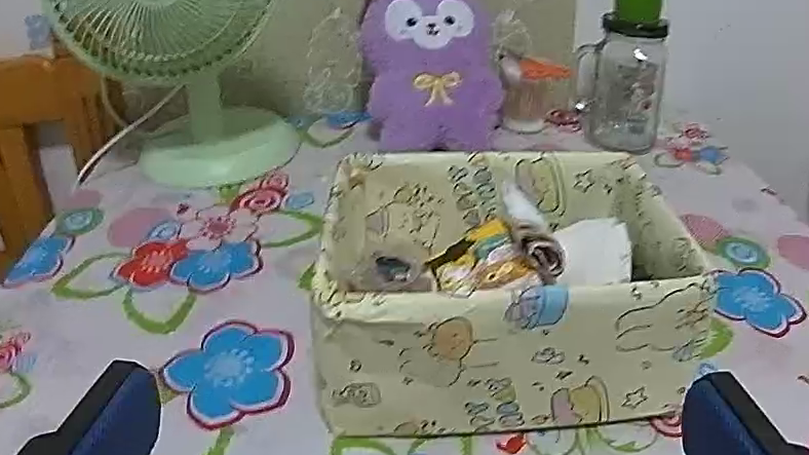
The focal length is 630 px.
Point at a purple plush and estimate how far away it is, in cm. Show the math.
Position in the image: (424, 32)
Edge pixels: (371, 64), (492, 50)
Size in the image = sqrt((492 - 371)^2 + (64 - 50)^2) = 122 px
Real size: about 12.7 cm
Depth = focal length * real size / size in the image = 630 * 12.7 / 122 = 65.6 cm
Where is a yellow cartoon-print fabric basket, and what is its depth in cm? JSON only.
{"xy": [522, 356], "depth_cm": 28.9}
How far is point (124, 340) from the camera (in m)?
0.387
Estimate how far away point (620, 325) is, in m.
0.283
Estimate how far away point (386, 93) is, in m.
0.630
